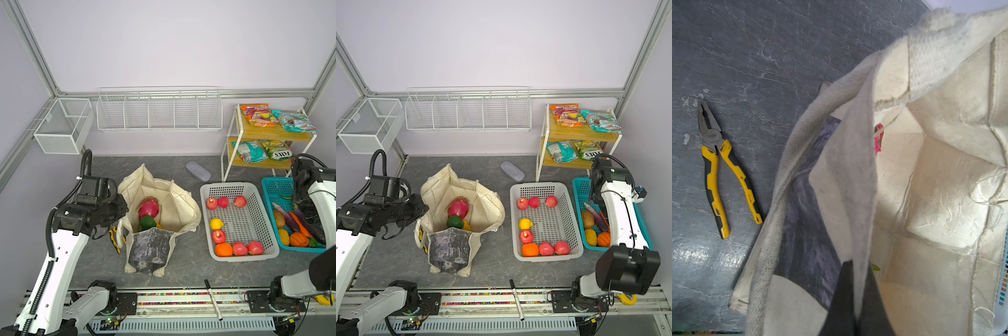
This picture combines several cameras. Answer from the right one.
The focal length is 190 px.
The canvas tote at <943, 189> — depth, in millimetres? 263 millimetres from the camera.
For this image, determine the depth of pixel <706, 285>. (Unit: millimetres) Close to 279 millimetres.
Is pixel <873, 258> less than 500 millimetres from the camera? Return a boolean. true
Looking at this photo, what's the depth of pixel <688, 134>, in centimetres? Pixel <688, 134> sits about 26.8 centimetres away.
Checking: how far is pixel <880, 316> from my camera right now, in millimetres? It's 61 millimetres away.
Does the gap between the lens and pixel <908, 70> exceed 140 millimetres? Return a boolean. false
